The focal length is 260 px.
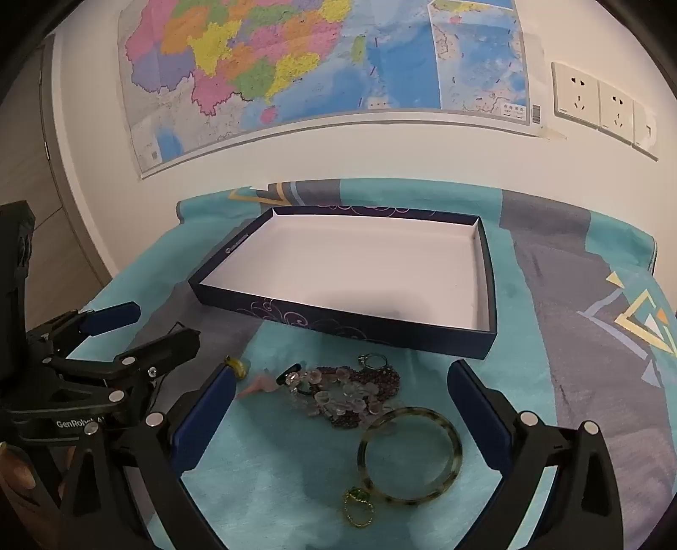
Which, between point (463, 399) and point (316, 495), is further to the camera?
point (316, 495)

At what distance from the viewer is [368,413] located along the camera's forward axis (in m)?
0.157

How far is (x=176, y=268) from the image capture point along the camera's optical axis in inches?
13.78

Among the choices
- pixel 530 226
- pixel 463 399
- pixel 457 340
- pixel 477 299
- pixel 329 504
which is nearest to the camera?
pixel 463 399

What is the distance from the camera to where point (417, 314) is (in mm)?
218

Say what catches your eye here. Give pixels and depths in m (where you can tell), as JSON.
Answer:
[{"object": "mottled green bangle", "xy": [409, 455]}, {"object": "small ring", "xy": [375, 361]}, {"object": "green stone", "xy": [359, 506], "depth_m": 0.110}, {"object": "cloth-covered worktop", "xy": [571, 296]}, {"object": "box", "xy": [351, 326], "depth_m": 0.197}]

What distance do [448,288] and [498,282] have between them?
0.057 metres

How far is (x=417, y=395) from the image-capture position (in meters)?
0.162

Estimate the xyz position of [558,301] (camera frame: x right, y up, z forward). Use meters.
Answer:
(0.220, -0.009, 0.193)

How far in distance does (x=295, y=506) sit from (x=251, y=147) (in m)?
0.516

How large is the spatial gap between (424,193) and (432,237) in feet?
0.314

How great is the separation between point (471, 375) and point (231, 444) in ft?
0.520

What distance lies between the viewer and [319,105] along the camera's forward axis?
0.329 m

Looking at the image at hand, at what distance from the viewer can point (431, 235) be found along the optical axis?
1.007 feet

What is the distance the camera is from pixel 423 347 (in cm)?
18.4

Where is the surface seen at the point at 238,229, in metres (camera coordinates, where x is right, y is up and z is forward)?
(-0.174, 0.109, 0.411)

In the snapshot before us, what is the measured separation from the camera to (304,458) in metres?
0.138

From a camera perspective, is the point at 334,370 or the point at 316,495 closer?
the point at 316,495
